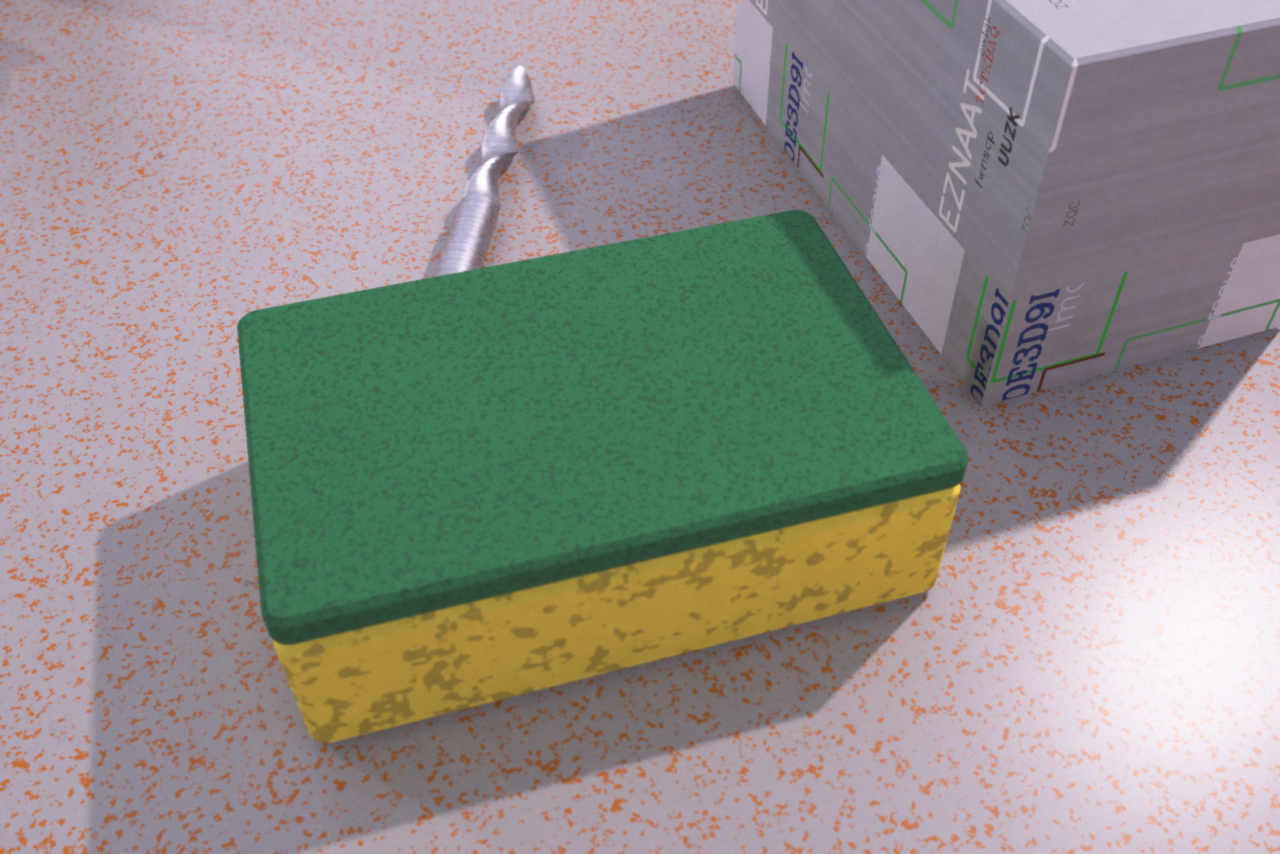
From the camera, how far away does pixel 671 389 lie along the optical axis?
0.19m

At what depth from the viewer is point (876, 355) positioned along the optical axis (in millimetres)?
197

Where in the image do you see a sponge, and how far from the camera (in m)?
(580, 467), 0.181 m

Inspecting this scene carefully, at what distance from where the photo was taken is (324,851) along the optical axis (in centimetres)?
17.4

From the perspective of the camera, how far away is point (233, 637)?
0.20 meters

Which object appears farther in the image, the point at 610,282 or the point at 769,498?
the point at 610,282

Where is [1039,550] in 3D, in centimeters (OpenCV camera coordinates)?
(7.0, 2.2, 21.1)

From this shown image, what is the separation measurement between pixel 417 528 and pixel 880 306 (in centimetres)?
12.5

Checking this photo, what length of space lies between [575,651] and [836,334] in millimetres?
67

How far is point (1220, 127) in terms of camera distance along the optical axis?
0.20 metres

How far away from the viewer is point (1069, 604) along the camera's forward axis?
203 mm

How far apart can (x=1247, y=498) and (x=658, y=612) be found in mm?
113

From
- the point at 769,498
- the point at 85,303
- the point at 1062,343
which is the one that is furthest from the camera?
the point at 85,303

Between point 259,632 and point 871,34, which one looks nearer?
point 259,632

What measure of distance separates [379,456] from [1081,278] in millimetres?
128

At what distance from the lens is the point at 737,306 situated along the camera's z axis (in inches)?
8.11

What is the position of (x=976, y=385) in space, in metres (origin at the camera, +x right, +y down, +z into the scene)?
(0.065, -0.008, 0.234)

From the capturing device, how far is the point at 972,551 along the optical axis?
0.692 ft
